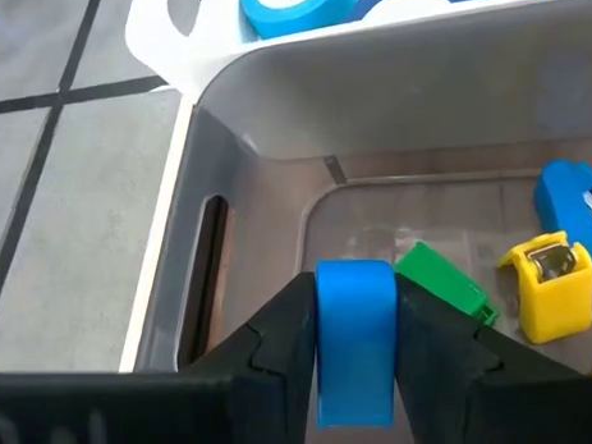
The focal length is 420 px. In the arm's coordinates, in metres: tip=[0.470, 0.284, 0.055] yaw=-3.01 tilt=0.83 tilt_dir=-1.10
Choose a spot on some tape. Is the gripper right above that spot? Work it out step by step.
Tape: at (356, 282)
Spot straight below the gripper: (352, 289)
Gap right in the image ≈ 0.006 m
Gap up in the image ≈ -0.003 m
Image right, in the arm's axes = (cos(yaw), sin(yaw)) = (cos(-3.01), sin(-3.01)) = (-0.991, -0.131)
Image up, in the arm's axes = (-sin(yaw), cos(yaw)) = (0.131, -0.991)
Move = gap right × image right + gap up × image up = 0.006 × (-0.991, -0.131) + (-0.003) × (0.131, -0.991) = (-0.006, 0.002) m
New position = tip + move = (0.470, 0.284) + (-0.006, 0.002) = (0.464, 0.286) m
Length of the move = √((-0.006)² + 0.002²) = 0.006 m
Lined up (within 0.02 m)? 0.006 < 0.02, so yes
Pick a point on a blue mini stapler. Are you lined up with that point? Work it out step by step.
Blue mini stapler: at (583, 206)
Spot straight below the gripper: (352, 289)
Gap right in the image ≈ 0.070 m
Gap up in the image ≈ 0.034 m
Image right, in the arm's axes = (cos(yaw), sin(yaw)) = (cos(-3.01), sin(-3.01)) = (-0.991, -0.131)
Image up, in the arm's axes = (-sin(yaw), cos(yaw)) = (0.131, -0.991)
Move = gap right × image right + gap up × image up = 0.070 × (-0.991, -0.131) + 0.034 × (0.131, -0.991) = (-0.065, -0.043) m
New position = tip + move = (0.470, 0.284) + (-0.065, -0.043) = (0.405, 0.241) m
Length of the move = √((-0.065)² + (-0.043)²) = 0.078 m
Lined up (within 0.02 m)? 0.078 ≥ 0.02, so no
